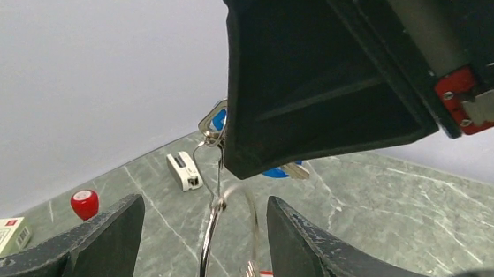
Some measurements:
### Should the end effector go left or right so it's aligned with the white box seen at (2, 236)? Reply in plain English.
left

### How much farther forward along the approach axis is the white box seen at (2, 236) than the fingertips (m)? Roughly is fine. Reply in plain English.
The white box seen at (2, 236): 0.13 meters.

